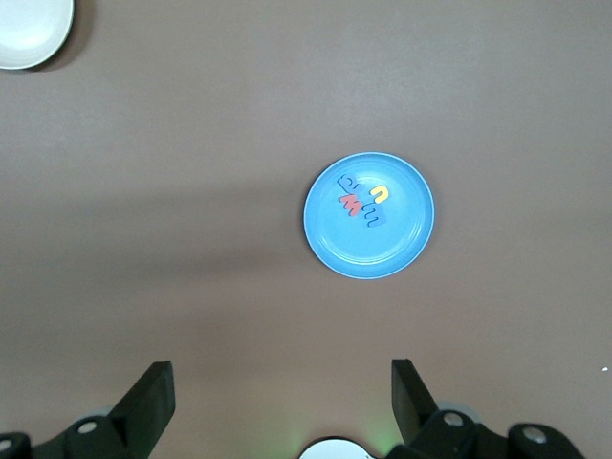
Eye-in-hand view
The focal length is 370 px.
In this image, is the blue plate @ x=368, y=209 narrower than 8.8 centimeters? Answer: No.
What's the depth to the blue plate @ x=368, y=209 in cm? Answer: 57.4 centimeters.
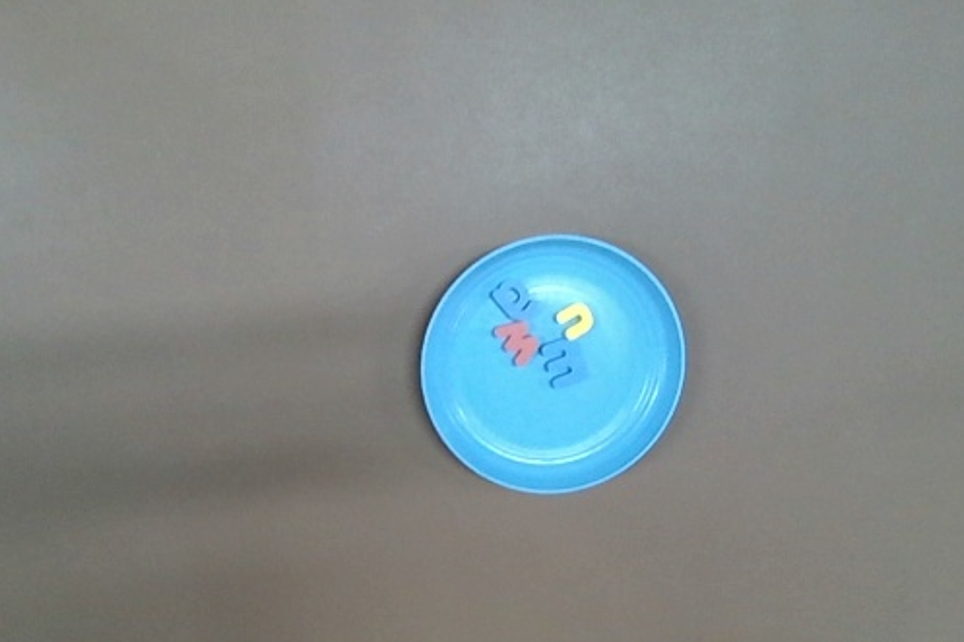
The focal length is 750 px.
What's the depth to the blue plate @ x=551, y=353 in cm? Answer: 57.5 centimeters.
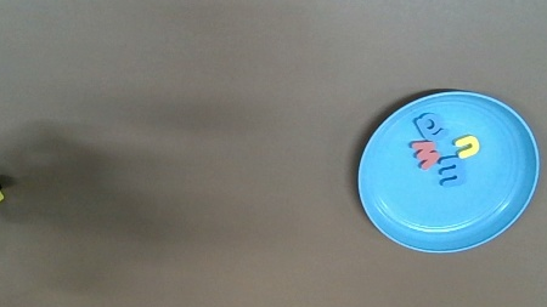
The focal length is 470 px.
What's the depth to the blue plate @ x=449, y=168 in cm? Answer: 53.8 centimeters.
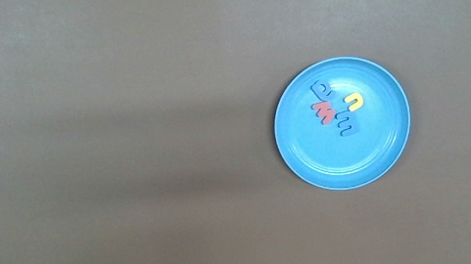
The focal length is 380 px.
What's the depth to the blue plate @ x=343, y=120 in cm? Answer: 56.7 centimeters.
